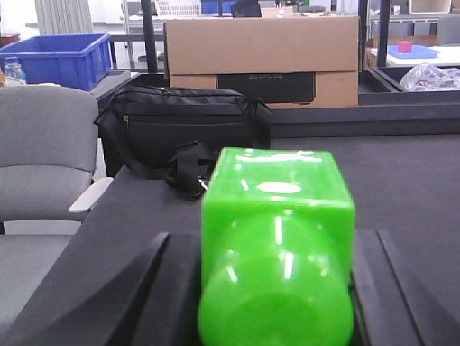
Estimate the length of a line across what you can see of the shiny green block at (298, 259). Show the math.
Actual span ≈ 2.9 cm
Edge pixels: (202, 259), (351, 260)
Span in pixels = √((351 - 202)² + (260 - 259)²) = 149 px
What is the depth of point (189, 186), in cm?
78.1
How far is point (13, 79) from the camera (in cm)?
144.1
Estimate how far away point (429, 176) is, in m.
0.855
